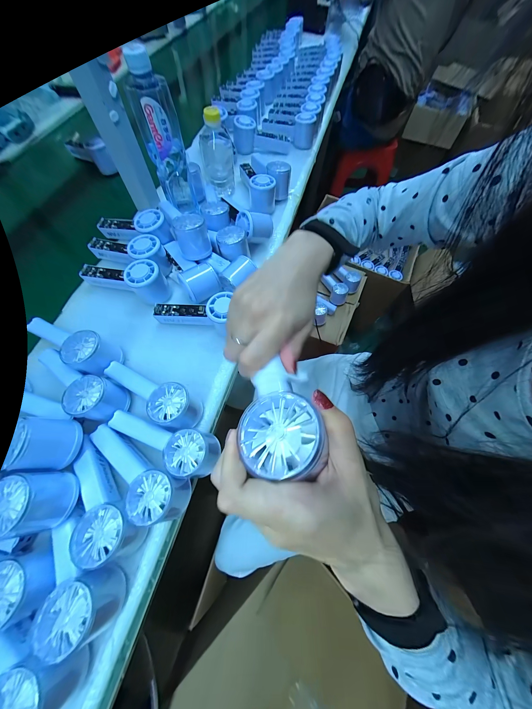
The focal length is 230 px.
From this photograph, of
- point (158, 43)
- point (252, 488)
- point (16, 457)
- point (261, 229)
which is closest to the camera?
point (252, 488)

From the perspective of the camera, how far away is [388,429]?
13.71 inches

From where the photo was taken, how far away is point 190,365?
14.75 inches

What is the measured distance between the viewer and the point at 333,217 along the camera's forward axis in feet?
0.814

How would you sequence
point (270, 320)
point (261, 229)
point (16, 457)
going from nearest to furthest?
point (270, 320) → point (16, 457) → point (261, 229)

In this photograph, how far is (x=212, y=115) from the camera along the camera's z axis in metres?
0.417

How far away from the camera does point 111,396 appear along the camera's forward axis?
31.6 cm

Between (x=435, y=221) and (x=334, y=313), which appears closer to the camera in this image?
(x=435, y=221)

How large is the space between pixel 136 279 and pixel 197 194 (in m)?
0.272

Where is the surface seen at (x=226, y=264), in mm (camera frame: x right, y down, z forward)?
(-72, -167, 417)

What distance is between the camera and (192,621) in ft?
1.618

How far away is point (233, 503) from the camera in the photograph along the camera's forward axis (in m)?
0.116

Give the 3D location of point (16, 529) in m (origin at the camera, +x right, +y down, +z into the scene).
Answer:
(-0.238, 0.167, 0.215)

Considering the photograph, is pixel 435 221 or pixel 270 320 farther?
pixel 435 221

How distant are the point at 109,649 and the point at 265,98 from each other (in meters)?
1.165

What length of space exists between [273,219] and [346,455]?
528 millimetres

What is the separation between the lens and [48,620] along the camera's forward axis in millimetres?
215

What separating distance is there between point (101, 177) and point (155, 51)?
3.372 feet

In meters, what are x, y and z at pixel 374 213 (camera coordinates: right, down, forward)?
(0.142, -0.184, 0.295)

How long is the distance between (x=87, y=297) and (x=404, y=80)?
1421mm

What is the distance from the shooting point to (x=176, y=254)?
1.372ft

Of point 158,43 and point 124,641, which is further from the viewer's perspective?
point 158,43

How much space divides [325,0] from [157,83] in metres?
1.093
